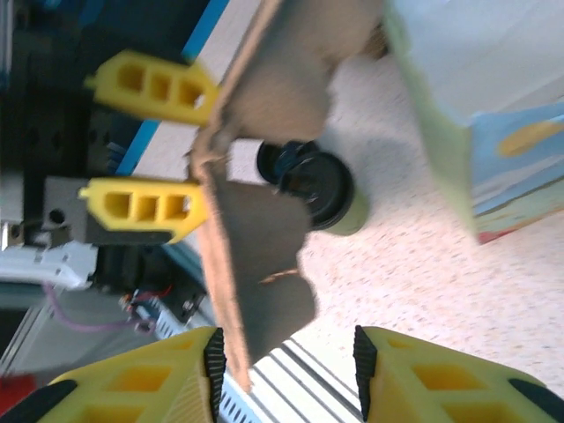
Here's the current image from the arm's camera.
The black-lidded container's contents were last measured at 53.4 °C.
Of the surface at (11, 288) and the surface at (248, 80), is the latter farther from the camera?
no

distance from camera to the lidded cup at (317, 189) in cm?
35.7

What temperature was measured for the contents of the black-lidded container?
53.4 °C

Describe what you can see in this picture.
Two yellow gripper fingers on the left hold a brown pulp carrier over a pale speckled surface, with a black-lidded container behind it, a light blue and green object at the upper right, and another pair of yellow gripper fingers with black tips at the bottom.

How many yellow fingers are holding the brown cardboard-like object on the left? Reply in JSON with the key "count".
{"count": 2}

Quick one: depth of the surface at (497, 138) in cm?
16.3

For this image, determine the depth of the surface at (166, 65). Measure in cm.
13.4

